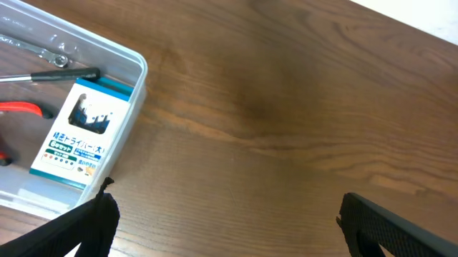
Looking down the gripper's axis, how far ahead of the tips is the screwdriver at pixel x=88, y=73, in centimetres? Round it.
To be level with the screwdriver at pixel x=88, y=73, the gripper must still advance 25 centimetres.
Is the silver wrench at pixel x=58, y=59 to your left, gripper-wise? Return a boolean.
True
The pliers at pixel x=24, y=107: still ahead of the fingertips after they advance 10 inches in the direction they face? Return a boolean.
False
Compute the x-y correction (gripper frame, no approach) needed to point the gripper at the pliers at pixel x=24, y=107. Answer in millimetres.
To line the gripper up with the pliers at pixel x=24, y=107 in its own frame, it should move 266 millimetres to the left and 30 millimetres down.
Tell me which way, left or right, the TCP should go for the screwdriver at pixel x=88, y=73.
From the hand's current position, the screwdriver at pixel x=88, y=73 is to the left.
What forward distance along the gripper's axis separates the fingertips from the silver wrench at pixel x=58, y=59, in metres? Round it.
Counting only the direction the gripper points, the silver wrench at pixel x=58, y=59 is ahead of the jaw tips by 0.26 metres.
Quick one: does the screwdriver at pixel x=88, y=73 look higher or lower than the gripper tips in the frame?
The screwdriver at pixel x=88, y=73 is higher in the frame.
